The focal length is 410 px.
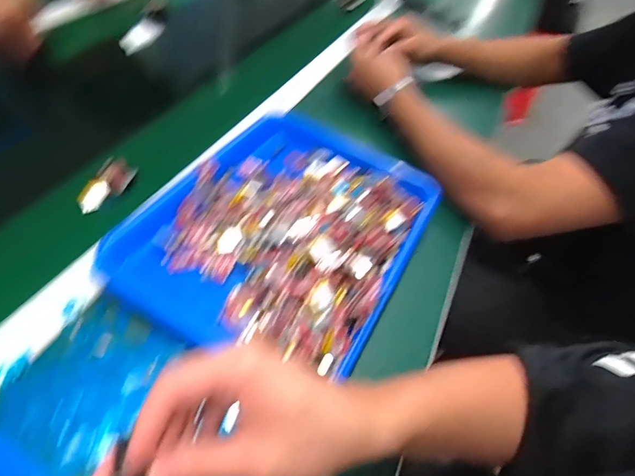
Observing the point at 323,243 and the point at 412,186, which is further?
the point at 412,186

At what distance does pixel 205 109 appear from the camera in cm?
91.5

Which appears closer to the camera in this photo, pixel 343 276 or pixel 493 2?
pixel 343 276

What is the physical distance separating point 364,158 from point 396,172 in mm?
44

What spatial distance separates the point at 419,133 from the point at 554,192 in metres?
0.20

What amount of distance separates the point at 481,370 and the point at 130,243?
0.32 m

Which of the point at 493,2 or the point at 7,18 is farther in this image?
the point at 493,2

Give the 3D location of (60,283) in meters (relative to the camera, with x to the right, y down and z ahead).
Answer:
(-0.236, 0.042, 0.361)

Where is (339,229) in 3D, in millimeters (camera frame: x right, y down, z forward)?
(21, -9, 422)

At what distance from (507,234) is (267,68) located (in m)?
0.59

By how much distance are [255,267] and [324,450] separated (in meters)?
0.20

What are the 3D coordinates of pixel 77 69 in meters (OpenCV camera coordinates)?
(-0.627, -0.439, 1.034)

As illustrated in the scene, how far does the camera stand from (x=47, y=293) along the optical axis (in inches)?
13.96

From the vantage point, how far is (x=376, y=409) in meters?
0.25

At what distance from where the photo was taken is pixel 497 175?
0.50m

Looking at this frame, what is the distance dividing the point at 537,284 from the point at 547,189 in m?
0.34

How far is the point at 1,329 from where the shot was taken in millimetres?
329

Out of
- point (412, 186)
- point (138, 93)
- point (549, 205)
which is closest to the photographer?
point (549, 205)

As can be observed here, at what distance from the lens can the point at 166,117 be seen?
35.96 inches

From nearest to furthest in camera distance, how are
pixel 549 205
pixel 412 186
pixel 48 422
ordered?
pixel 48 422 → pixel 549 205 → pixel 412 186

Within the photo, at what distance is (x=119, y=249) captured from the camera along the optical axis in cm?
37.3

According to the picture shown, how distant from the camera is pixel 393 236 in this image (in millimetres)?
446

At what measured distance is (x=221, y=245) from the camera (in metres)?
0.41
